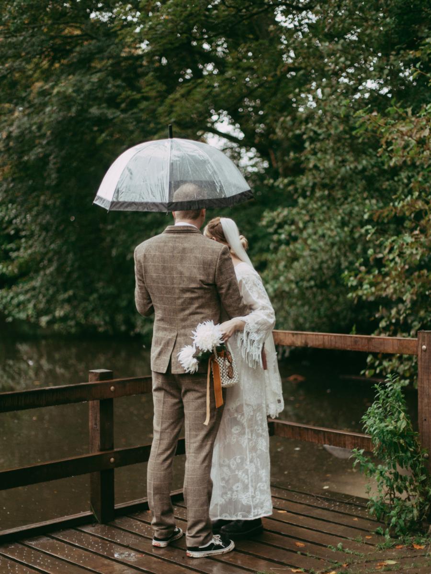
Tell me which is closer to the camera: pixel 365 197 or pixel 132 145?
pixel 365 197

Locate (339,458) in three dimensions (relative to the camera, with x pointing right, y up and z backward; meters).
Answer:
(1.39, -1.93, -8.04)

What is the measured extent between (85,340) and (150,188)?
50.7 ft

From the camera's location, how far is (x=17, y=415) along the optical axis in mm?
10273

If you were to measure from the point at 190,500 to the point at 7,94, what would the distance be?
40.1 feet

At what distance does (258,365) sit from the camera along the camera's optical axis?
3.92 m

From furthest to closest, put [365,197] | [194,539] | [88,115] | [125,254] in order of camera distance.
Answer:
[125,254]
[88,115]
[365,197]
[194,539]

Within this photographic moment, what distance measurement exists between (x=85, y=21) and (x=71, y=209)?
4270 mm

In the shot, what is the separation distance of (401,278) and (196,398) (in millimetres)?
3926

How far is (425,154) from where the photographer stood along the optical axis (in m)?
6.47

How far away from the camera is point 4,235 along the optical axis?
17.4 m

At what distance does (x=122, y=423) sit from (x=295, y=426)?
519 cm

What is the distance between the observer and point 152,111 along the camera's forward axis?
13.5 meters

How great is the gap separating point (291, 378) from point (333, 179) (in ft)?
15.4

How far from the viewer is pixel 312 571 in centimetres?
347

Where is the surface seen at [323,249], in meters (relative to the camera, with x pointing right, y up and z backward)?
(1.50, 0.52, -9.91)

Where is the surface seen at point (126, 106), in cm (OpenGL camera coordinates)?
(-172, 349, -1387)

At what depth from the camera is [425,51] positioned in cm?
704

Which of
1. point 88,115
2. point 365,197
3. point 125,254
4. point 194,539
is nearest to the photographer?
point 194,539

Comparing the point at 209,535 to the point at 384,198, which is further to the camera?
the point at 384,198

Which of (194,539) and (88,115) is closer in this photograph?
(194,539)

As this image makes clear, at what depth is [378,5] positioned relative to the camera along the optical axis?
358 inches

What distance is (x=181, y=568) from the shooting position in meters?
3.54
